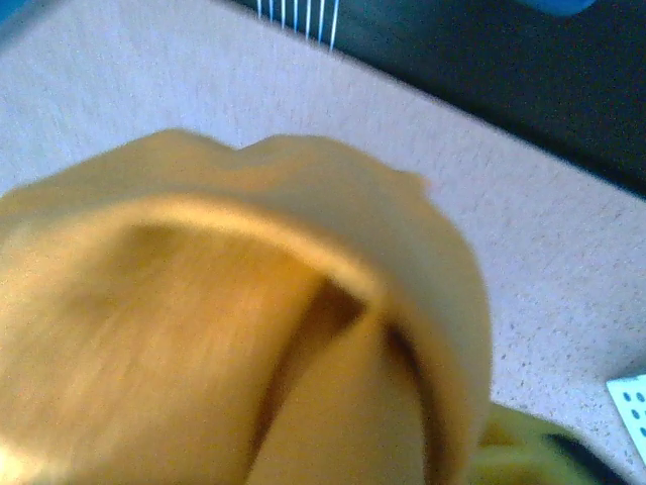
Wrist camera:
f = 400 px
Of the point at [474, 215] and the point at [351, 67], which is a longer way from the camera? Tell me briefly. Farther: the point at [351, 67]
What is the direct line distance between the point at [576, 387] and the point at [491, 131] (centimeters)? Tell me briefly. About 29.4 cm.
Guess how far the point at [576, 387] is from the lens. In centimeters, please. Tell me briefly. Around 37.3 cm.
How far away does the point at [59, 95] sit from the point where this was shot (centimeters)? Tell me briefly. Approximately 45.7 cm.
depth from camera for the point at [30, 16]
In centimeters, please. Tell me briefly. 50.8 cm.
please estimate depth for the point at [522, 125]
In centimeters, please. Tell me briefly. Somewhere near 46.8 cm.
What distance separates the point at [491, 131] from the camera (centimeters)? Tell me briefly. 47.5 cm, roughly.
